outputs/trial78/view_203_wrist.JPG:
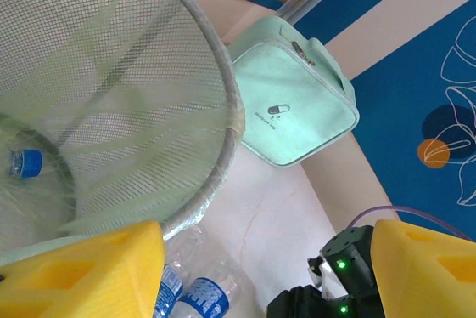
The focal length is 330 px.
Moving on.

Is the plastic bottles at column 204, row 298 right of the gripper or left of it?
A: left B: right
A
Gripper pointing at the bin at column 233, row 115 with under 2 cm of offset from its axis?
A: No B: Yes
A
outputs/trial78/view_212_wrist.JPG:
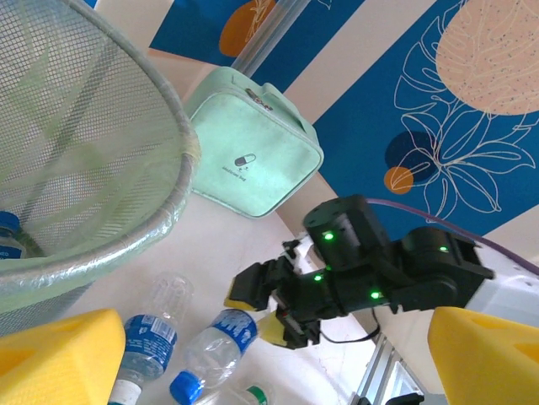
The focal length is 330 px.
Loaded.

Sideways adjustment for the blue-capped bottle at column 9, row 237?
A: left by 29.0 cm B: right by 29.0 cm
A
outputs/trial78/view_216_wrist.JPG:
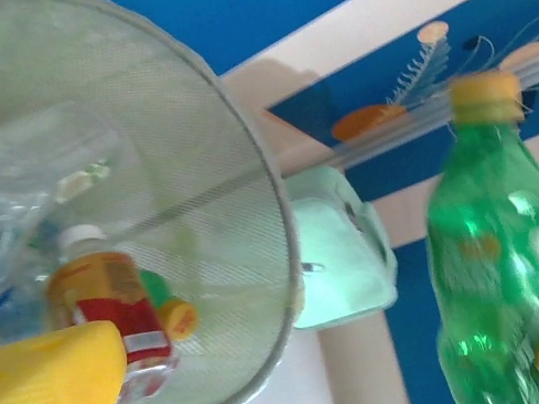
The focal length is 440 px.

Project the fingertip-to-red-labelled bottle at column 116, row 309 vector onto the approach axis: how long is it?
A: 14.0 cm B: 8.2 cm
A
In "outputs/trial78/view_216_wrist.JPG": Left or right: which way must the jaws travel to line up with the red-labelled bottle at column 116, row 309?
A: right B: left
B
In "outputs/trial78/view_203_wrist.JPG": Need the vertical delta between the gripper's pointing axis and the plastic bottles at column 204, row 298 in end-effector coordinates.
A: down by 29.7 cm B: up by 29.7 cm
A
